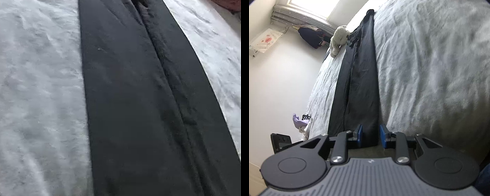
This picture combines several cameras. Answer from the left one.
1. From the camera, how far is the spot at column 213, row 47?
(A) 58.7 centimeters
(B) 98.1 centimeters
(A) 58.7 centimeters
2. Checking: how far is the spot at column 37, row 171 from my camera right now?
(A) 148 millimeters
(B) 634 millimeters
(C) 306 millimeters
(A) 148 millimeters
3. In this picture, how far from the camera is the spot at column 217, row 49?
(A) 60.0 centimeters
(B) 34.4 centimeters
(A) 60.0 centimeters
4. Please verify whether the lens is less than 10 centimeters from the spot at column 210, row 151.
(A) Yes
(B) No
(B) No
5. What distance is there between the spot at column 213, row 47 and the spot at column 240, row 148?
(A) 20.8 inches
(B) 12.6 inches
(B) 12.6 inches
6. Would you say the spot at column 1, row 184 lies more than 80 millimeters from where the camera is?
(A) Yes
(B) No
(A) Yes
